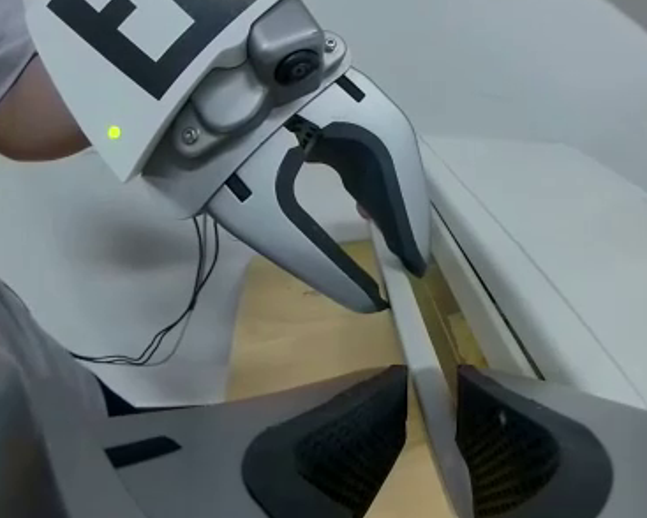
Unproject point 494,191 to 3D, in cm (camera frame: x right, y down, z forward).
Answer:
(11.4, -4.7, 15.1)

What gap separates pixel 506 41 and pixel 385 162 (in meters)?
0.451

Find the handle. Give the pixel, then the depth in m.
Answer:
(415, 319), 0.125 m

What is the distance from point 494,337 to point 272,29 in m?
0.159

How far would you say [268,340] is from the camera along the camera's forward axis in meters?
0.428

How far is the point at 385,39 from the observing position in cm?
32.4

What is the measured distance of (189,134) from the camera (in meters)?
0.097

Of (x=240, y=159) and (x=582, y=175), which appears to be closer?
(x=240, y=159)

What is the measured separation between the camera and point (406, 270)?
0.475 ft

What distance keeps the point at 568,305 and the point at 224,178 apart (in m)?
0.163

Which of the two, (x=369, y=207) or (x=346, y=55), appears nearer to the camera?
(x=346, y=55)

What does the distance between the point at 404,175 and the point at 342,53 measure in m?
0.065

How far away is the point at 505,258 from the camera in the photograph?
0.113 m

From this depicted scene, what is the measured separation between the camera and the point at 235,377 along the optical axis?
391 mm

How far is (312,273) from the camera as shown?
130 mm

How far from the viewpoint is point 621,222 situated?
0.104 meters

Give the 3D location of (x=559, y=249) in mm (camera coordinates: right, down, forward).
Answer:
(126, -3, 106)

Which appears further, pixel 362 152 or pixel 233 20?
pixel 362 152
